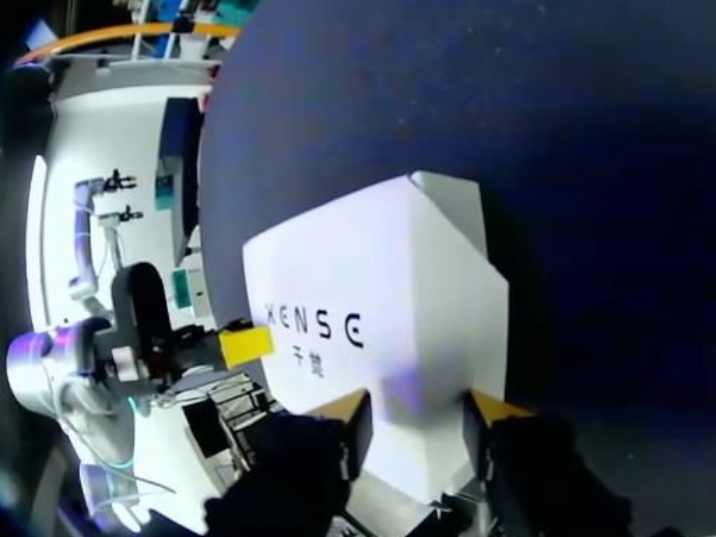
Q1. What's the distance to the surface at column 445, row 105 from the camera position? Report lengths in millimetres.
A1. 125 millimetres

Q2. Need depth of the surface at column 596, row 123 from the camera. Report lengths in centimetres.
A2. 7.3 centimetres

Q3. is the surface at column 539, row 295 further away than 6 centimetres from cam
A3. yes

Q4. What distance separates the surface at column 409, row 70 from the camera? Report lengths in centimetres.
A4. 13.8 centimetres

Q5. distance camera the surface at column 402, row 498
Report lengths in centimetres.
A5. 148.6 centimetres

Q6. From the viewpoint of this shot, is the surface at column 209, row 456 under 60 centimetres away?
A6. no

